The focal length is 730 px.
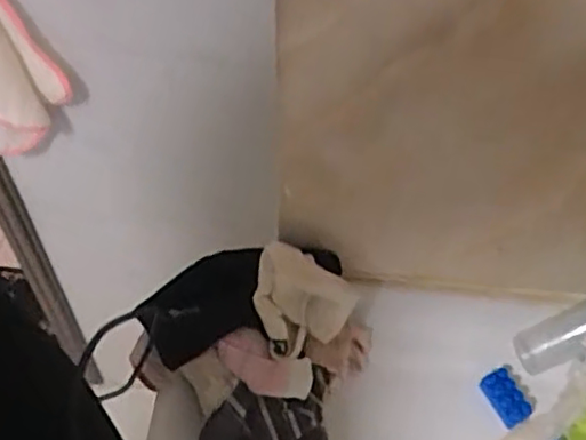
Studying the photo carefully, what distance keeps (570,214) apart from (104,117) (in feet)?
1.900

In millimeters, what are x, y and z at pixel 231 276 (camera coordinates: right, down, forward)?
(-54, 50, 654)

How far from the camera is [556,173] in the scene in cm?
54.6

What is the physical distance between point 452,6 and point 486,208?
187mm

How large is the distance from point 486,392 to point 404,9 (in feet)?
1.210

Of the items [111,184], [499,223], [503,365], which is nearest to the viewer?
[499,223]

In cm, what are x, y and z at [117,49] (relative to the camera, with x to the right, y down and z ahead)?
(-20.1, -19.6, 83.7)

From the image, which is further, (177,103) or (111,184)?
(111,184)

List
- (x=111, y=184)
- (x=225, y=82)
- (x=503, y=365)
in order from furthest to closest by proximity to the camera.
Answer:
(x=111, y=184) → (x=225, y=82) → (x=503, y=365)

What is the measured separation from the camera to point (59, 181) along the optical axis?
3.256 feet

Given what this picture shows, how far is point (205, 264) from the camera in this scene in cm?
64.0

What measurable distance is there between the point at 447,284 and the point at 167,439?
28.9cm

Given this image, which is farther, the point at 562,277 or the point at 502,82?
the point at 562,277

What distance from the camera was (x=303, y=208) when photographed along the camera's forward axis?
617mm

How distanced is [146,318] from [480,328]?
1.012ft

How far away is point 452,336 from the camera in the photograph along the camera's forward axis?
2.256 ft

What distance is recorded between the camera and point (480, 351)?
0.682m

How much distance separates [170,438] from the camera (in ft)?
2.066

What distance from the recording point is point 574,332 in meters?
0.646

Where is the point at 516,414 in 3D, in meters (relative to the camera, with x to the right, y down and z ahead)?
(0.200, 0.173, 0.644)

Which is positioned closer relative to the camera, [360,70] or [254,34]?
[360,70]

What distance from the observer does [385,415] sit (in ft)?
2.165

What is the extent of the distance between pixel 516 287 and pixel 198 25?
424 millimetres
